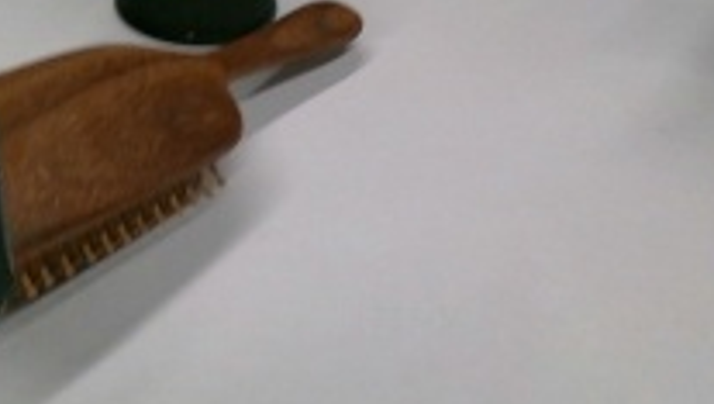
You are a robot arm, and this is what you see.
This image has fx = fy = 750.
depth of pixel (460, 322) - 26 centimetres
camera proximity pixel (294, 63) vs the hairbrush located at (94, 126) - the hairbrush located at (94, 126)
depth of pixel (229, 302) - 25 centimetres
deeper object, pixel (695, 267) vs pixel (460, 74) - pixel (460, 74)
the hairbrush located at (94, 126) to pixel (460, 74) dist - 20 centimetres
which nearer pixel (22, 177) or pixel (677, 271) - pixel (22, 177)
